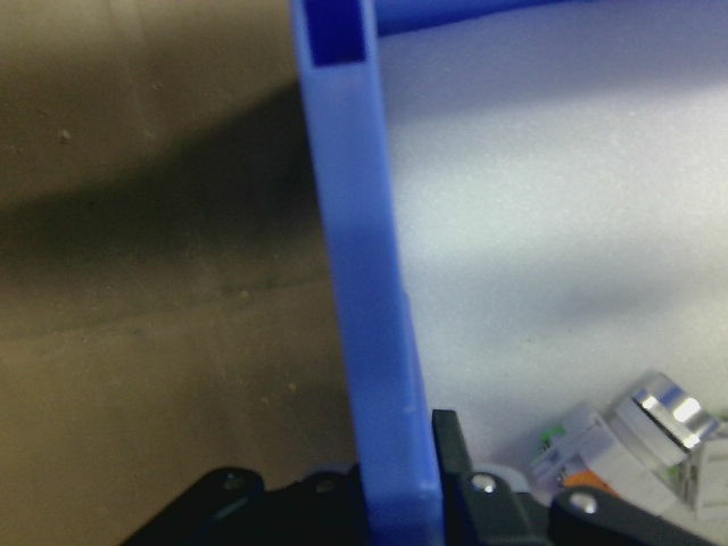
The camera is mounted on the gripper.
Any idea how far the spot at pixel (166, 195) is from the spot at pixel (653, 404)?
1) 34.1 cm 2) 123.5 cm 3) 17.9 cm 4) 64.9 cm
3)
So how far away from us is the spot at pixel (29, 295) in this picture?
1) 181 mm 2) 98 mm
1)
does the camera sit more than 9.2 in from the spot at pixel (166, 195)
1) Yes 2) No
2)
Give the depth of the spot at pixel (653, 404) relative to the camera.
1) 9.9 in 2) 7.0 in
2)
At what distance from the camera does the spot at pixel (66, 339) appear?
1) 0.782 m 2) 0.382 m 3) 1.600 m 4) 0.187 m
4)
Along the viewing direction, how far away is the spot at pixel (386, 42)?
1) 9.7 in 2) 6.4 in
2)
